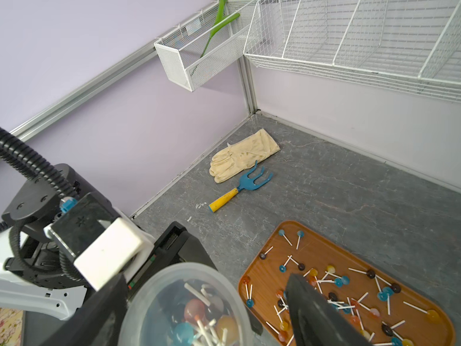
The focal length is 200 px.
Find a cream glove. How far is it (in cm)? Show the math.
Pixel: (237, 158)
Opposite edges: (209, 170), (272, 138)
Apparent size = √((272 − 209)² + (170 − 138)²) = 71 px
True size ≈ 24.4 cm
Distance = focal length × true size / apparent size = 200 × 24.4 / 71 = 68.7 cm
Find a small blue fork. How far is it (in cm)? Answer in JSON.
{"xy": [248, 184], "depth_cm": 62.9}
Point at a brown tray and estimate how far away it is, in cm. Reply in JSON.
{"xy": [432, 336], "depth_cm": 32.3}
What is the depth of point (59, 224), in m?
0.111
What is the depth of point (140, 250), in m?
0.113
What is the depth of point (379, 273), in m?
0.392
